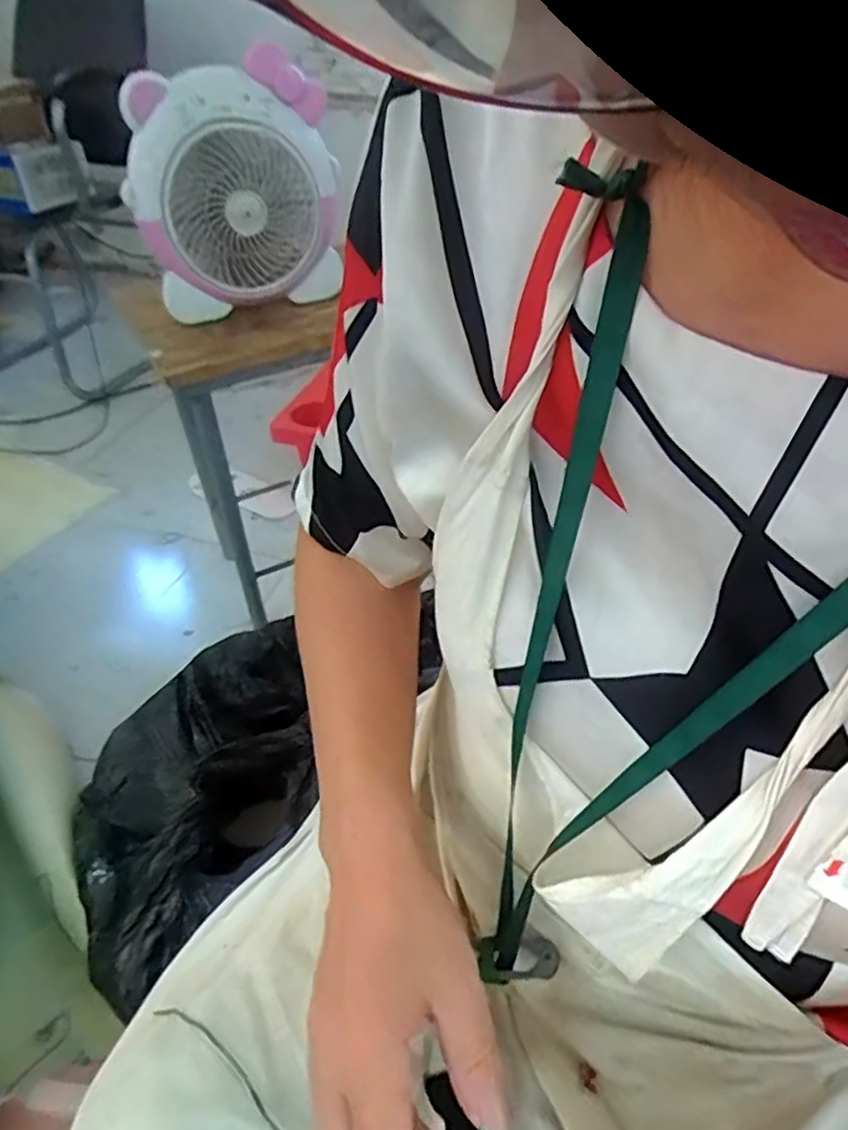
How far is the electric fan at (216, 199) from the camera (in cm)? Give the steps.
Opposite edges: (214, 64), (214, 322)
True size: about 33.0 cm
Apparent size = 322 - 64 = 258 px
Focal length: about 700 px
Depth = focal length * true size / apparent size = 700 * 33.0 / 258 = 89.5 cm
